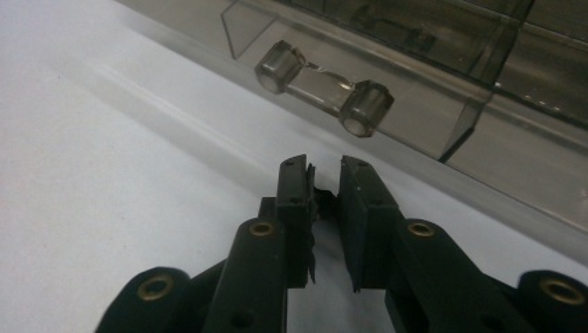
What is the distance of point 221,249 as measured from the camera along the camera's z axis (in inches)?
4.18

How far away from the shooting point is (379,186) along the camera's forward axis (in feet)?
0.24

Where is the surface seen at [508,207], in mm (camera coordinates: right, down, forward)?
(81, 15, 112)

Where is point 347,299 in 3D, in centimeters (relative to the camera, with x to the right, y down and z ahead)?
(1.8, 4.3, 9.9)

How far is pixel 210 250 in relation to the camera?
106 mm

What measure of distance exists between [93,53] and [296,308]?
0.502ft

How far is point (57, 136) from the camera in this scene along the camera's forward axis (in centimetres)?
12.8

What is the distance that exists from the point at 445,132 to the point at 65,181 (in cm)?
13.5

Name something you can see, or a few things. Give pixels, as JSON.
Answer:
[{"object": "clear bar handle", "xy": [323, 88]}]

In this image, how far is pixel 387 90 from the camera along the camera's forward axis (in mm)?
69

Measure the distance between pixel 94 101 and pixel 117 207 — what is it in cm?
5.5

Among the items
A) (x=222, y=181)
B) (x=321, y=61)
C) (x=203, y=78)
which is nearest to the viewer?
(x=321, y=61)

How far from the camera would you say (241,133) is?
128 millimetres

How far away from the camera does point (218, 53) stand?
14.8 cm

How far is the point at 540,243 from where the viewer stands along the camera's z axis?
10.7 cm

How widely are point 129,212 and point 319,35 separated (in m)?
0.09

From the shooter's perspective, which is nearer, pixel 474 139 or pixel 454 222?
pixel 474 139

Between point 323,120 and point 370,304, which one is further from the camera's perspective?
point 323,120
